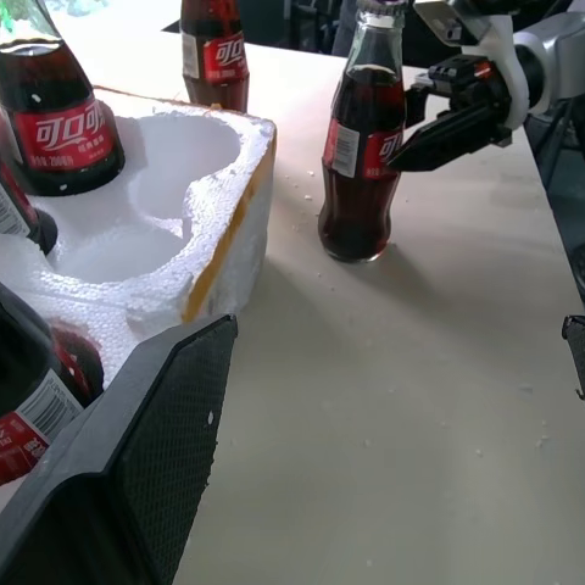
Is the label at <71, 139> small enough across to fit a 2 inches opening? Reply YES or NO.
YES

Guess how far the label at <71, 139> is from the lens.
25.1 centimetres

